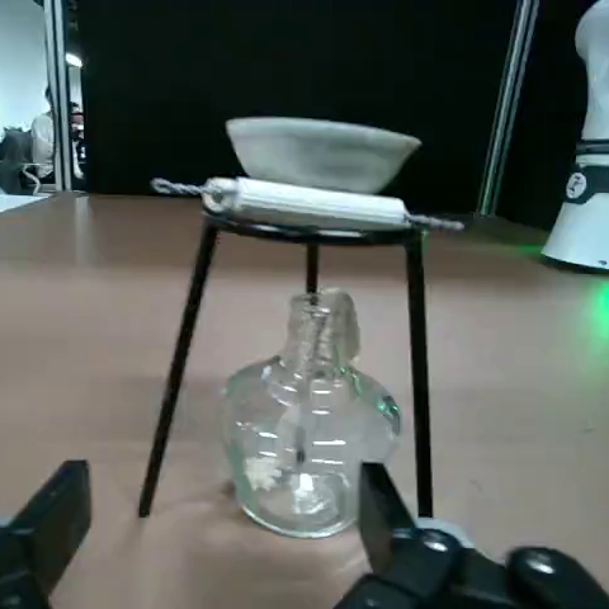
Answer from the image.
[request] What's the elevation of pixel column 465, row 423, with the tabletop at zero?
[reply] Its height is 0.000 meters.
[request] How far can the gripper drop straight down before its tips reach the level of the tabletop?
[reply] The tips are 0.051 meters up.
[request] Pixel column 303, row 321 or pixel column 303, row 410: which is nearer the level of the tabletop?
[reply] Pixel column 303, row 410 is lower.
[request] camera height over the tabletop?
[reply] The camera is at 0.150 meters.
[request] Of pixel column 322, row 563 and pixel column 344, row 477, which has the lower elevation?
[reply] Pixel column 322, row 563 is lower.
